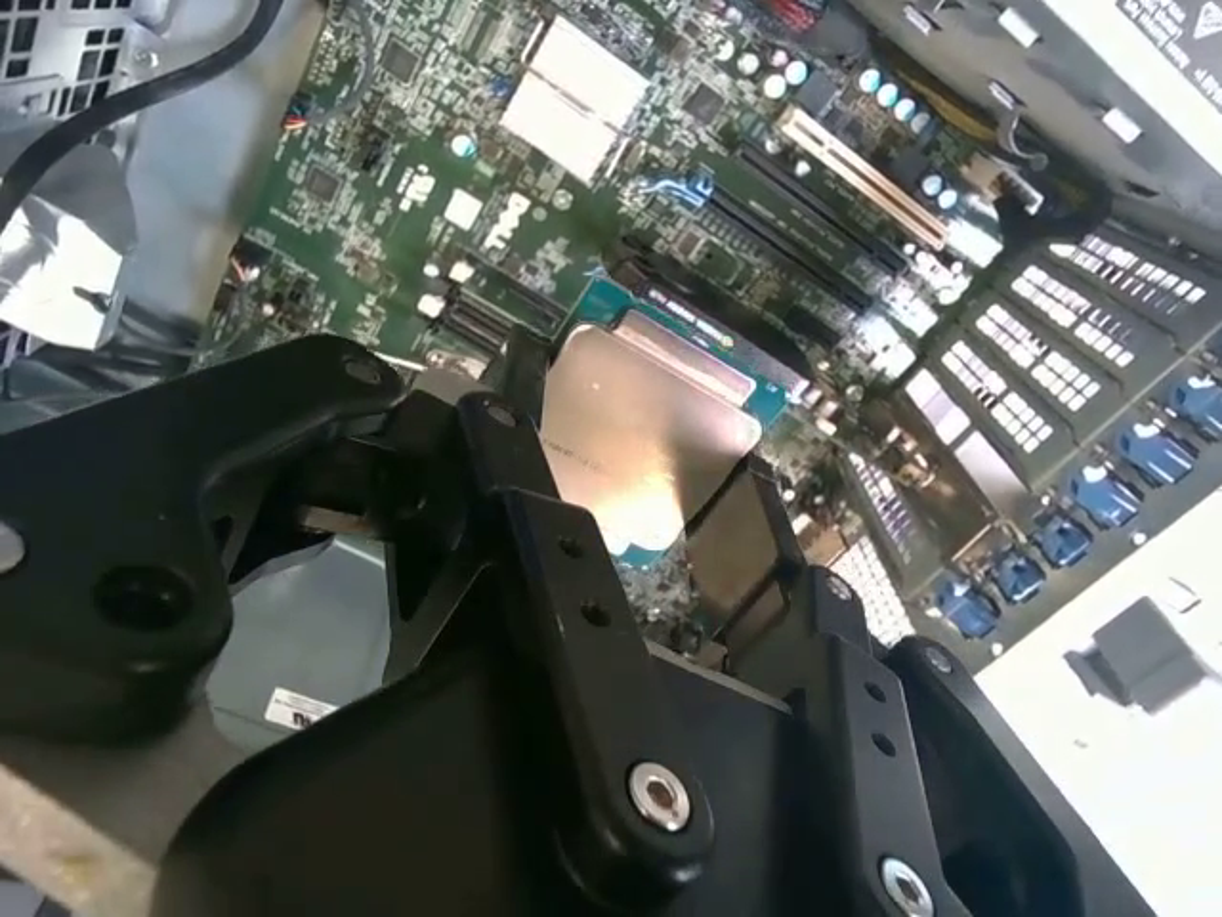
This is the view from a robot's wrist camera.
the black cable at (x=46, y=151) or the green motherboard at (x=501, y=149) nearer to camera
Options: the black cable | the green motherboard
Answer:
the black cable
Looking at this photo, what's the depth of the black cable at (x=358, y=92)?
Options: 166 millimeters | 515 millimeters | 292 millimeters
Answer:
292 millimeters
